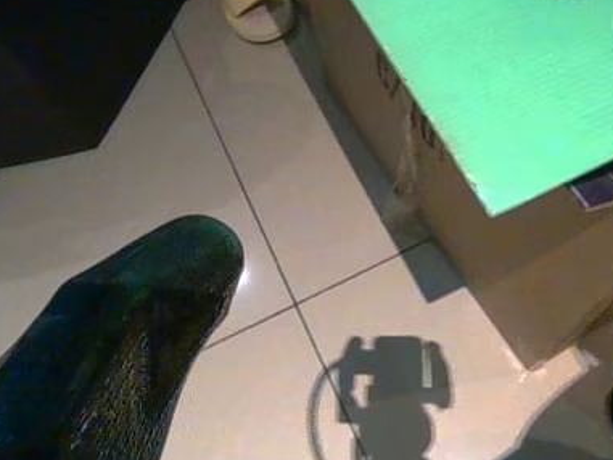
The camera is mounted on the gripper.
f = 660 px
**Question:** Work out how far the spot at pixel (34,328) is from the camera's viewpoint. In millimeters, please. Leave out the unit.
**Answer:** 72

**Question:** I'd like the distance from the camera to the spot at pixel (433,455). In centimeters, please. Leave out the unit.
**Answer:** 73.8

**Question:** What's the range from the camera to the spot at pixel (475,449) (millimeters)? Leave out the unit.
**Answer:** 733

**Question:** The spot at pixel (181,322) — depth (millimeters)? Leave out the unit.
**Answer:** 85

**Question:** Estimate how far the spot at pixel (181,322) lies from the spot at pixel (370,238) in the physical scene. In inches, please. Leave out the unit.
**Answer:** 30.1

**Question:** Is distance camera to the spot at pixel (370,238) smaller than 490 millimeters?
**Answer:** No

